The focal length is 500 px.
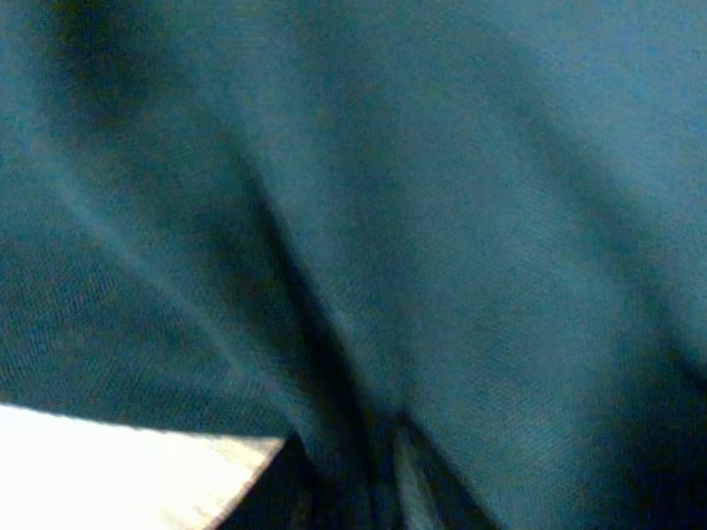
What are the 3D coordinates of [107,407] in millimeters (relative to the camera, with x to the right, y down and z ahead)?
(-49, 28, 99)

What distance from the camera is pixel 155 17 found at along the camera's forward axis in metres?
0.095

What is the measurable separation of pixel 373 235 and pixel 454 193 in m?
0.019

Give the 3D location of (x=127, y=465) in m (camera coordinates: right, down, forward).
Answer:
(-0.045, 0.040, 0.100)

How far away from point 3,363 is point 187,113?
61 millimetres

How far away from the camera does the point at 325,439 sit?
82 millimetres

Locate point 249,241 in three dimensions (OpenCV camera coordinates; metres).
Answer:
(-0.021, -0.005, 0.102)

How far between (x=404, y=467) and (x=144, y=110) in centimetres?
8.2

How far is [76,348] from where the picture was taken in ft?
0.327

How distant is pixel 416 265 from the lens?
104mm

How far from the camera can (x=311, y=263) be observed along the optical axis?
0.100 meters

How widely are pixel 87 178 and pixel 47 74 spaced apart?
20 mm

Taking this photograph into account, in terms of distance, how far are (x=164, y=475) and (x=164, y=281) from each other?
0.126 ft

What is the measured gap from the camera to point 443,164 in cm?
10.2

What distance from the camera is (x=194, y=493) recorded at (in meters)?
0.099

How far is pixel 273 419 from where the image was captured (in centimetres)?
9.8

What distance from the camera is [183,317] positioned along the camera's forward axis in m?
0.099
